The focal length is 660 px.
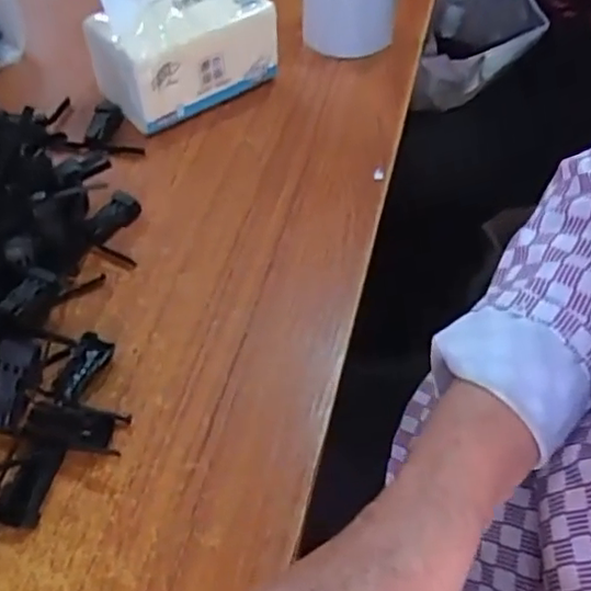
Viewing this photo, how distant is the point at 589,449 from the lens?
292 mm

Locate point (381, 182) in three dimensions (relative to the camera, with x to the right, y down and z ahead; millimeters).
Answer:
(64, -85, 507)

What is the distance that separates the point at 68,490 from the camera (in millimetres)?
347

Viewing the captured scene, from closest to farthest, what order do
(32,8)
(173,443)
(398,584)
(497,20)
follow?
(398,584) < (173,443) < (32,8) < (497,20)

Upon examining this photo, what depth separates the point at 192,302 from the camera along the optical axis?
43.1cm

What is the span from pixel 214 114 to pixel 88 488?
13.02 inches

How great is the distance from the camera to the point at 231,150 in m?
0.534

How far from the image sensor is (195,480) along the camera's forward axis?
1.154ft

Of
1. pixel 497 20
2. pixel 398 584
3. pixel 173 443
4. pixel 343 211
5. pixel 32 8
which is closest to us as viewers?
pixel 398 584

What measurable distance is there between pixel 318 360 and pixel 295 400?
0.033m

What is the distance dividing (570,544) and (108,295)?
0.307m

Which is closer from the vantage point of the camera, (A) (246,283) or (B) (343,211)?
(A) (246,283)

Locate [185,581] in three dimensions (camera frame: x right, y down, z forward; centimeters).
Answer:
(-5.4, 14.0, 31.5)

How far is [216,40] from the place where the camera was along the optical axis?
0.522 meters

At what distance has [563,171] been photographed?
354 millimetres

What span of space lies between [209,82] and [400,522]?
1.342 ft

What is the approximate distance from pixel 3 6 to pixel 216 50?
23.9 centimetres

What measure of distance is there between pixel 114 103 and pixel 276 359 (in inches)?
11.23

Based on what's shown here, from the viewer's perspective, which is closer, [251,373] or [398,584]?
[398,584]

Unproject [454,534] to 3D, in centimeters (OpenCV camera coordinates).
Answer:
(5.8, 8.8, 24.2)

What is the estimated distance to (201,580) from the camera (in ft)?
1.035

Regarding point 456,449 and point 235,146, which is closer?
point 456,449

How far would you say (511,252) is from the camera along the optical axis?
1.117 ft
